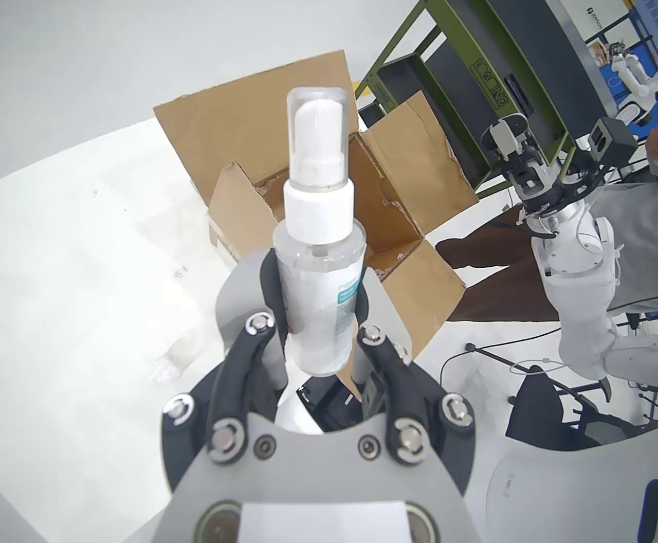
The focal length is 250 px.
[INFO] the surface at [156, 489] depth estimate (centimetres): 37.4
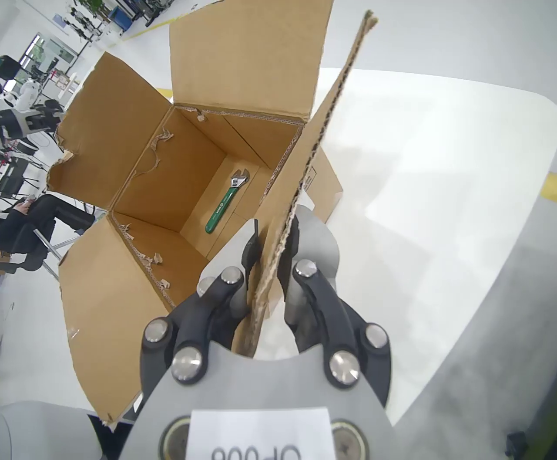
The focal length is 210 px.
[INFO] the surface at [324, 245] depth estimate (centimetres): 9.9
